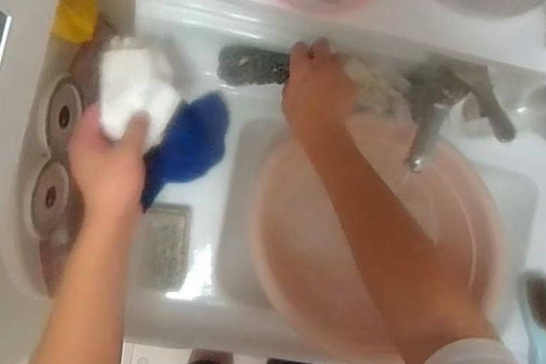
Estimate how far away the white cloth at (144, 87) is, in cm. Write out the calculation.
Edges: (146, 43), (147, 150)
Real span ≈ 11.8 cm
Span in the image = √((147 − 146)² + (150 − 43)²) = 107 px
Focal length ≈ 450 px
Distance from the camera = focal length × real span / span in the image = 450 × 11.8 / 107 = 49.6 cm
